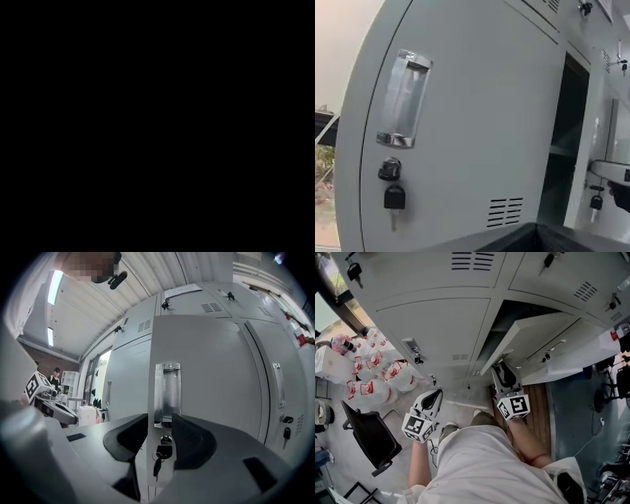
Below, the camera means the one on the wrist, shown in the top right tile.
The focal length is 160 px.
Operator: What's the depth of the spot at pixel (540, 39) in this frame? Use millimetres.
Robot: 277 millimetres, roughly.
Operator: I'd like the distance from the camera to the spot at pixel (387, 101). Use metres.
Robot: 0.190 metres, roughly.
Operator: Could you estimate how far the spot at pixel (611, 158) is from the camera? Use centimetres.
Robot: It's roughly 37.9 centimetres from the lens.
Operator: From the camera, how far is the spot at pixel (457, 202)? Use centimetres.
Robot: Maybe 22.0 centimetres.
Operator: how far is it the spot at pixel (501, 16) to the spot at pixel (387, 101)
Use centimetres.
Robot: It's about 20.5 centimetres.
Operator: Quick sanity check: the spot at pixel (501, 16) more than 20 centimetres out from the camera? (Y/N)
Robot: Y
